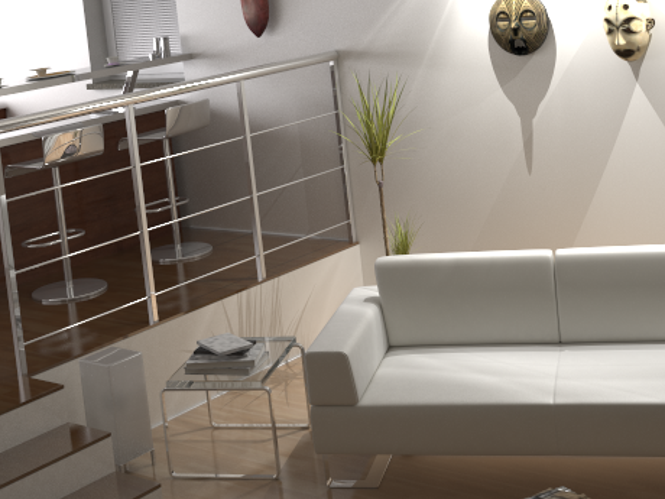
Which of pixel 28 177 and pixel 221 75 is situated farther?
pixel 28 177

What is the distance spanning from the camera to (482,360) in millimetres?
5080

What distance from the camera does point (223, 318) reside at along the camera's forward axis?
6.18 metres

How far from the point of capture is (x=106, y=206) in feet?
23.7

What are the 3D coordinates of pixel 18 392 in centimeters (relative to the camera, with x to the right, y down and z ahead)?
(-124, 56, 507)

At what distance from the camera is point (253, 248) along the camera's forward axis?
709 centimetres

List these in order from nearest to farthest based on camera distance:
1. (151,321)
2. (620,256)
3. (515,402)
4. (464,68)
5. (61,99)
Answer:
(515,402)
(620,256)
(151,321)
(464,68)
(61,99)

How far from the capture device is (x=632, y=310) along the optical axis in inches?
202

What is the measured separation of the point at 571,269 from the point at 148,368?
1939 millimetres

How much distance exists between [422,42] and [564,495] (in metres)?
2.90

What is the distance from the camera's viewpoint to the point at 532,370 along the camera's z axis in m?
4.92

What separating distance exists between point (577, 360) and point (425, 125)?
6.28ft

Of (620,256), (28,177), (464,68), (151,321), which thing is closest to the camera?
(620,256)

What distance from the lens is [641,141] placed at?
5835mm

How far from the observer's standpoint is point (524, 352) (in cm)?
514

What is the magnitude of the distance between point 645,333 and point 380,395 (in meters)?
1.09

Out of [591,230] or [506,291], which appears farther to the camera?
[591,230]

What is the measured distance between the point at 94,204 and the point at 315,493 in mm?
2731

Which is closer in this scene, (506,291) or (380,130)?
(506,291)

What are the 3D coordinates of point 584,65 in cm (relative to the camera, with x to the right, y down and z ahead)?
(117, -85, 590)

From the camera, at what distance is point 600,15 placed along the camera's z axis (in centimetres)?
578

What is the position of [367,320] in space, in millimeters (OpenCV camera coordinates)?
(137, 271, 5163)

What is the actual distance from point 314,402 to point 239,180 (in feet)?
9.17
